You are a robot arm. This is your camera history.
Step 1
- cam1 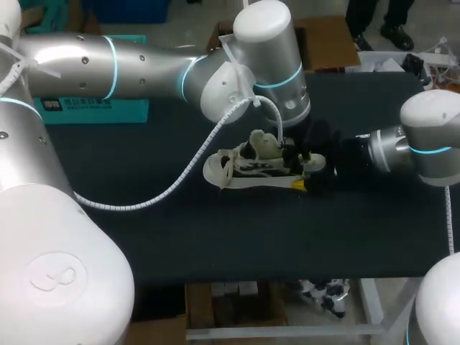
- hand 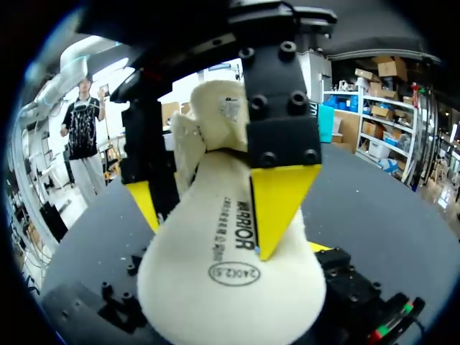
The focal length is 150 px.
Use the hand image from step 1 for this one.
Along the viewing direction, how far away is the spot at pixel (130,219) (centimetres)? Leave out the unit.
14.6

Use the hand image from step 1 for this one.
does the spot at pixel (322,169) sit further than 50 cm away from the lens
no

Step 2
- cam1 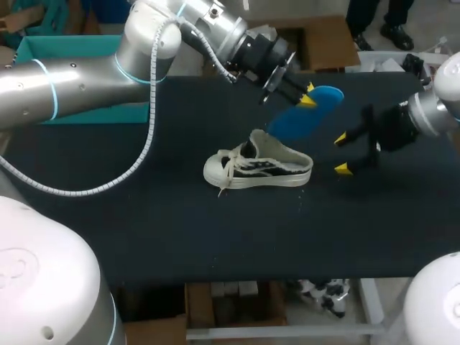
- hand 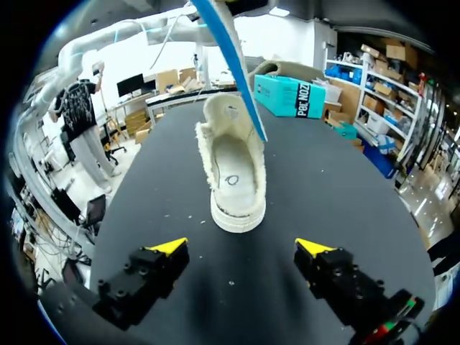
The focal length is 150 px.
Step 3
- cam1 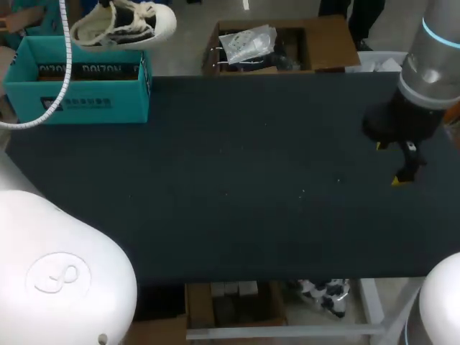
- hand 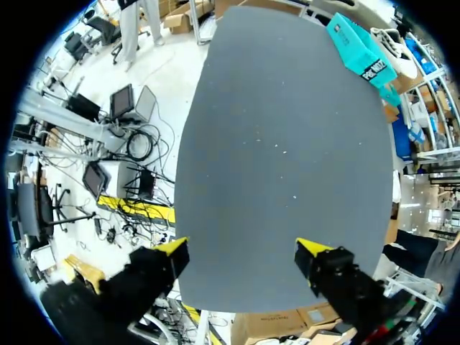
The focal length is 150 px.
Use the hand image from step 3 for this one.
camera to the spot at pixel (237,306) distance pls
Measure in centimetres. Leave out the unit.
29.6

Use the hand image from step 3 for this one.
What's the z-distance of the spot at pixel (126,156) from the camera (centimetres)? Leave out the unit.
86.6

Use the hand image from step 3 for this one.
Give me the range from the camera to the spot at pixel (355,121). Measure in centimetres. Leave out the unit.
32.6

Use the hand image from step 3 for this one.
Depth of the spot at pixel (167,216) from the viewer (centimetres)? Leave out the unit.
97.8

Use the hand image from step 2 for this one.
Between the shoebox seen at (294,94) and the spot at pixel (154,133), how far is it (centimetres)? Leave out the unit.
53.0

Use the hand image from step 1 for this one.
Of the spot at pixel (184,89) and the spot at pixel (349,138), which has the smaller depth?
spot at pixel (349,138)

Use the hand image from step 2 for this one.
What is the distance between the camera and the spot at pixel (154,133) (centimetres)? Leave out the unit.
45.6

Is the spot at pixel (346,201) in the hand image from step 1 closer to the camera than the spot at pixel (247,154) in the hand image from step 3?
yes

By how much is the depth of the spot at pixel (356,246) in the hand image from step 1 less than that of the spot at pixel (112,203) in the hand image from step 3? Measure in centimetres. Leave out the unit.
84.3

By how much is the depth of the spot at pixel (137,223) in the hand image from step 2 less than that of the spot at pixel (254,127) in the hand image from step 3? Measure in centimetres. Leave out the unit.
10.2

